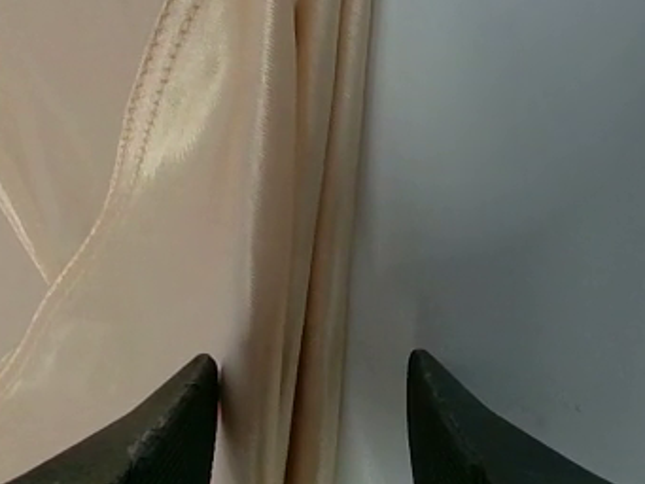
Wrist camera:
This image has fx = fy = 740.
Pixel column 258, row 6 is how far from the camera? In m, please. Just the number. 0.132
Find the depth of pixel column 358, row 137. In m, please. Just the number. 0.150
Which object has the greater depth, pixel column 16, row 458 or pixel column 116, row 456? pixel column 16, row 458
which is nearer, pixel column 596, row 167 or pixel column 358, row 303 pixel column 596, row 167
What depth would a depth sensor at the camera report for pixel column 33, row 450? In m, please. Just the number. 0.224
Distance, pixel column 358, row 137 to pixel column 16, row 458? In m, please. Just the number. 0.159
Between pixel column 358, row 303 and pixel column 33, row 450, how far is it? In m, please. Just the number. 0.129
